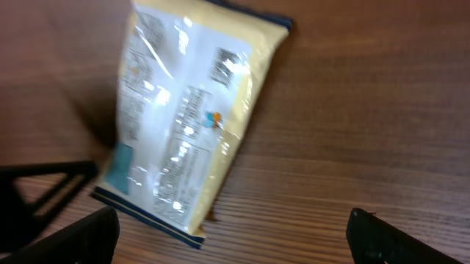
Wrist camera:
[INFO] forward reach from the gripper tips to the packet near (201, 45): 13.1cm
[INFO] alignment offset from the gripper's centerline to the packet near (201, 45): left by 2.6cm, up by 5.5cm
